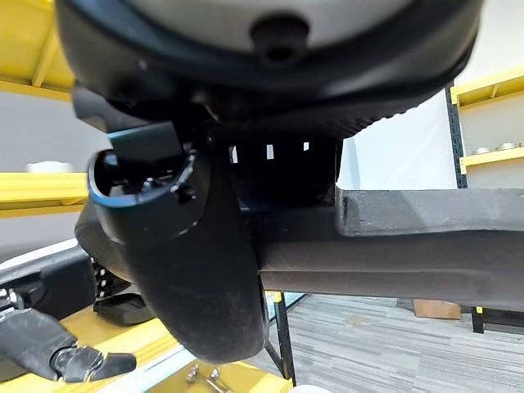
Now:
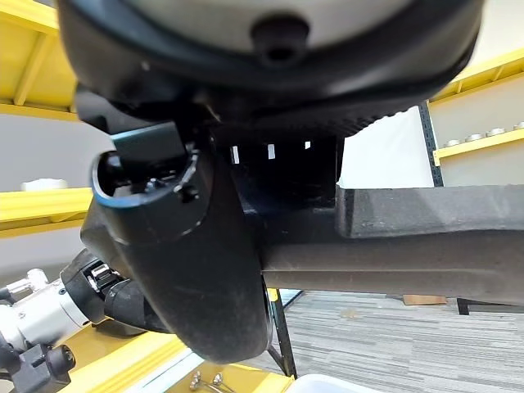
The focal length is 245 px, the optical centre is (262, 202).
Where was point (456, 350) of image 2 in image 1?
[466, 369]
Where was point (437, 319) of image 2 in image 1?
[449, 335]
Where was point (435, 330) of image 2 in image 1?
[446, 346]
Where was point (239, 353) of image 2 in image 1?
on the gripper
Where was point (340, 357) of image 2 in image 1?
[342, 364]
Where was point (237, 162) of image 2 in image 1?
on the gripper
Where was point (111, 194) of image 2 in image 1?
on the gripper
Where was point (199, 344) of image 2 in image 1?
on the gripper
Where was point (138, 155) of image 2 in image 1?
on the gripper
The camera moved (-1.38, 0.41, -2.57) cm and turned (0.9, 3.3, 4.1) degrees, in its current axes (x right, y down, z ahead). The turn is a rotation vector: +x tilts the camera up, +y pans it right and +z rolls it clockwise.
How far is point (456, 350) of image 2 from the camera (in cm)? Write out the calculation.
Same point in image 1: (466, 369)
Lens distortion: small
Without the rotation = (466, 369) rotated by (-0.9, -3.3, -4.1) degrees = (456, 353)
Parallax in y = 353 - 350 = 3 px, too small to triangulate
Depth ≈ 108.4 cm
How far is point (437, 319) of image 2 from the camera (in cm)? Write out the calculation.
Same point in image 1: (449, 335)
Lens distortion: small
Without the rotation = (449, 335) rotated by (-0.9, -3.3, -4.1) degrees = (438, 322)
Parallax in y = 322 - 319 = 3 px, too small to triangulate
Depth ≈ 132.4 cm
